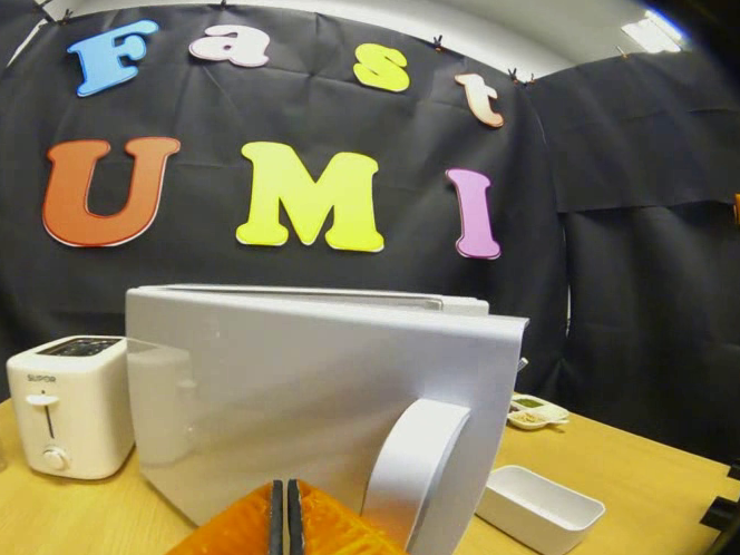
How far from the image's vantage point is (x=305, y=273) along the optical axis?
2.449 feet

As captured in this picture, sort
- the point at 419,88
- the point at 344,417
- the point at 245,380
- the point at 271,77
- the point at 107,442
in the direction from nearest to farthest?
the point at 344,417, the point at 245,380, the point at 107,442, the point at 271,77, the point at 419,88

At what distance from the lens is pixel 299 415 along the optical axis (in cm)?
15.3

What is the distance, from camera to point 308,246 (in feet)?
2.480

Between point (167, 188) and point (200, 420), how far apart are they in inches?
24.83

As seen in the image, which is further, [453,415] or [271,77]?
[271,77]

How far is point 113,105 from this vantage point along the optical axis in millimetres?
587

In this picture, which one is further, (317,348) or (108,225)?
(108,225)

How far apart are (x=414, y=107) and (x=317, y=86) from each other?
0.943ft

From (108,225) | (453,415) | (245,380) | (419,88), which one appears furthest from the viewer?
(419,88)

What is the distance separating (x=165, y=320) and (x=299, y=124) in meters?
0.740

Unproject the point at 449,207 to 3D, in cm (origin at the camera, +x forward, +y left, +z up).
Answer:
(90.3, -21.2, 20.8)

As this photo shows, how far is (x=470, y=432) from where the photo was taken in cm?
12.0

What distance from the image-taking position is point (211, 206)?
2.222 ft

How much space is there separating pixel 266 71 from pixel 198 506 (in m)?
1.022

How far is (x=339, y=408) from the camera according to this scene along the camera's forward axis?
0.472ft

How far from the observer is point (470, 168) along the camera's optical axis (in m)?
0.967

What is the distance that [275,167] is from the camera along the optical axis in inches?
29.60

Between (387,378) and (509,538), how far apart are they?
0.278 m

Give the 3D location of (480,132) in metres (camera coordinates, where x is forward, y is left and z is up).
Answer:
(1.026, -0.375, 0.533)

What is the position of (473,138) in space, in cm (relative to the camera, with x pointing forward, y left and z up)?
(100.3, -33.6, 49.0)

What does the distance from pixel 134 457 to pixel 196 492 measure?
198mm

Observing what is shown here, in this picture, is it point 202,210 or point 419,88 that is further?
point 419,88
